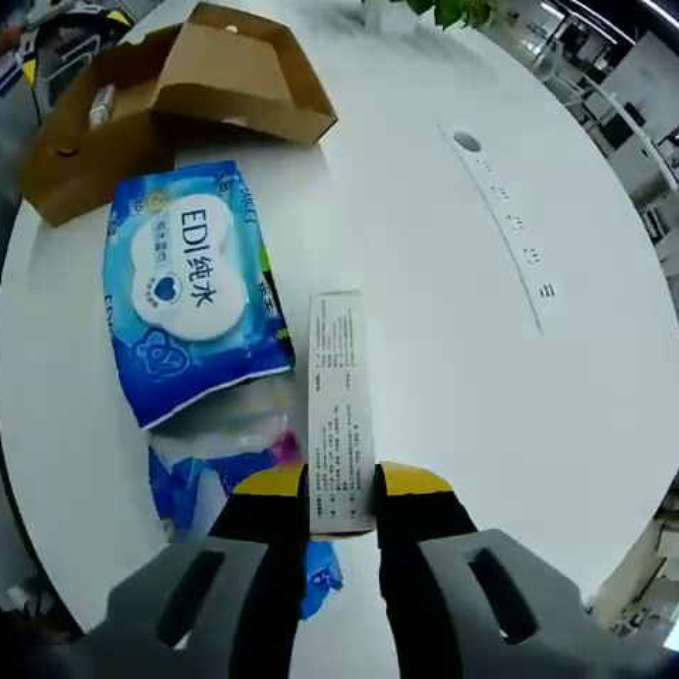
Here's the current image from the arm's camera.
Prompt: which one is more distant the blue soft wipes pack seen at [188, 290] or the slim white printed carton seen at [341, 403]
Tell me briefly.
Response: My answer is the blue soft wipes pack.

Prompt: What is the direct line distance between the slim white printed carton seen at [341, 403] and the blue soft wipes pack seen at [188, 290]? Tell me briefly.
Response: ~11.2cm

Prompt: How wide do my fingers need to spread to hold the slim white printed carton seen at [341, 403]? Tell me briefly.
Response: I'd estimate 2.7cm.

